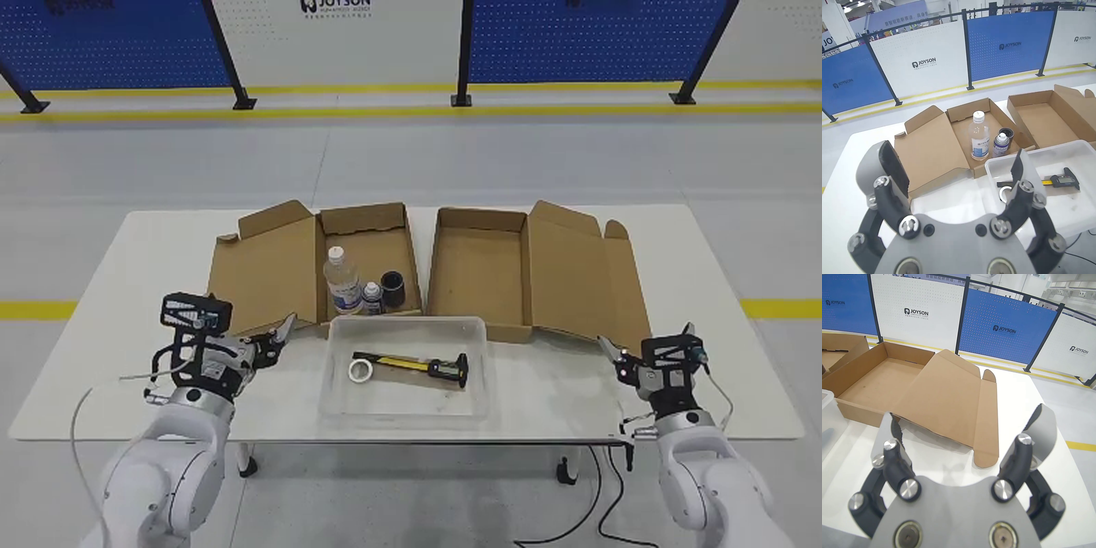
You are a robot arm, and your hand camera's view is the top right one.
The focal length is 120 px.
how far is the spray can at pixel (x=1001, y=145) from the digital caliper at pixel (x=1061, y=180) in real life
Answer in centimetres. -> around 20.1 cm
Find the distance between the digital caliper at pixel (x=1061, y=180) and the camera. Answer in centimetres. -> around 35.1 cm
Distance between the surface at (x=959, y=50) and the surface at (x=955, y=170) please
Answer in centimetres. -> around 231.3 cm
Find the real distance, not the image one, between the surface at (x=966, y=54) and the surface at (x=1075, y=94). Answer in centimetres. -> around 199.8 cm
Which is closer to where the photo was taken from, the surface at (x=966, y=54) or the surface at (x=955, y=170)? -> the surface at (x=955, y=170)
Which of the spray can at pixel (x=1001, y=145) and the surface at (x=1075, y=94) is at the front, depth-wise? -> the spray can at pixel (x=1001, y=145)
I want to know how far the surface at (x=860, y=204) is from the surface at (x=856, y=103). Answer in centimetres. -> around 274.3 cm
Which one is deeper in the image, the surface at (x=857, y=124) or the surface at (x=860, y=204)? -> the surface at (x=857, y=124)
